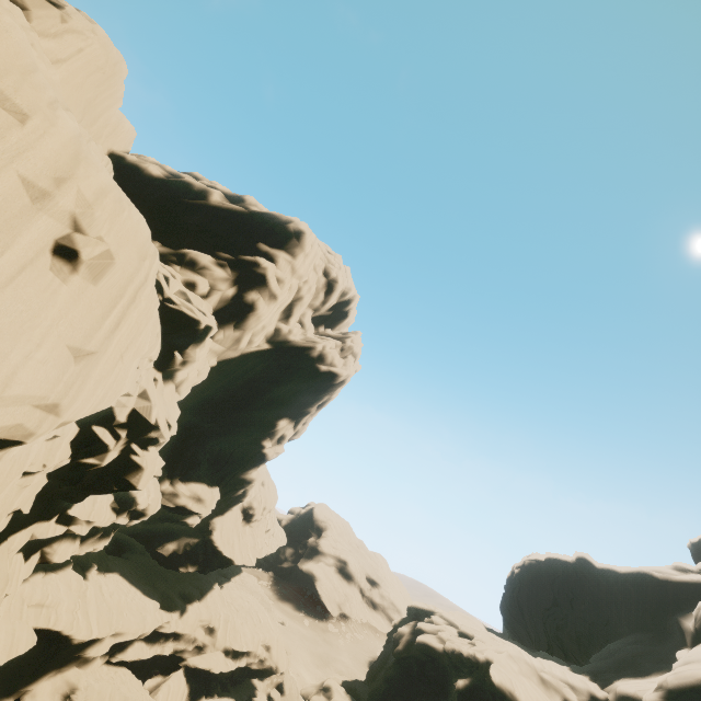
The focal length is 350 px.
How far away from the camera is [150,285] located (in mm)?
13516

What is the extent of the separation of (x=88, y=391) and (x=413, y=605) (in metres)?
47.4

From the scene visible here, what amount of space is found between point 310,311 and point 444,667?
36.8m

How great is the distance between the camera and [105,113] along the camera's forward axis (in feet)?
76.8

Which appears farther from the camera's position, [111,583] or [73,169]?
[111,583]

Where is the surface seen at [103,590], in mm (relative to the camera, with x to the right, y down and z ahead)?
(-20304, 19764, 28812)

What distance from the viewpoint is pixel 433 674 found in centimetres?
3316

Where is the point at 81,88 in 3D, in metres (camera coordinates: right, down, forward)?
(-13.61, -13.27, 17.73)

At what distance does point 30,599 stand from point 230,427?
702 inches

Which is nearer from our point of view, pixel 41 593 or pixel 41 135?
pixel 41 135

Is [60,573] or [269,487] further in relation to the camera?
[269,487]

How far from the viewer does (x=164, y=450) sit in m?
32.7

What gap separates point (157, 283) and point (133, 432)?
756cm

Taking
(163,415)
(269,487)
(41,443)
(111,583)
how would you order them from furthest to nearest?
(269,487), (111,583), (163,415), (41,443)

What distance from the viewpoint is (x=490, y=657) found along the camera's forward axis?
90.1ft

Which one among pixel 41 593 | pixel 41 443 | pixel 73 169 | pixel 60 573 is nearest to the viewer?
pixel 73 169

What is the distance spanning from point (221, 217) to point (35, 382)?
21.7m

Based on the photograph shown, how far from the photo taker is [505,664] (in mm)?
26984

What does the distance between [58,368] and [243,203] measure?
965 inches

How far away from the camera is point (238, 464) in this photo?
1528 inches

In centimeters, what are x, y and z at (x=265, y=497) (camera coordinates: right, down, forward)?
(-1208, 2096, 4988)

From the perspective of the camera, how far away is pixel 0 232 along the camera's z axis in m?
8.48

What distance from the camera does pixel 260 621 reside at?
148 feet
